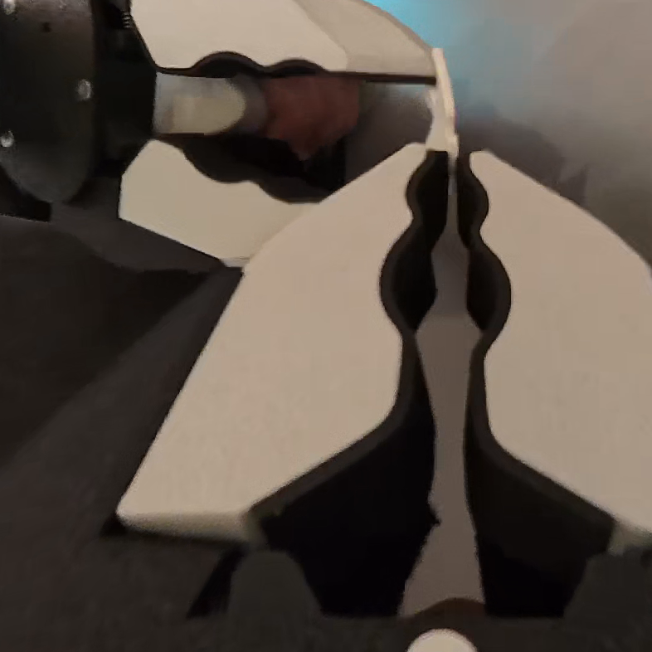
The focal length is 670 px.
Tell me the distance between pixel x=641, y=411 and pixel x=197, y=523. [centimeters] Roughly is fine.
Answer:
I'd say 5 centimeters.
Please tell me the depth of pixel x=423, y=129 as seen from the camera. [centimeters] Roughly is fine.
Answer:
28 centimeters.
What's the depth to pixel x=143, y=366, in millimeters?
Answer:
Its depth is about 86 millimeters.
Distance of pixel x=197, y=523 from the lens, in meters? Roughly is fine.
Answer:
Looks like 0.07 meters.
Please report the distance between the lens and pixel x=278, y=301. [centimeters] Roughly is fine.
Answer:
Somewhere near 9 centimeters.
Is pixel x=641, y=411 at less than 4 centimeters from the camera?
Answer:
no
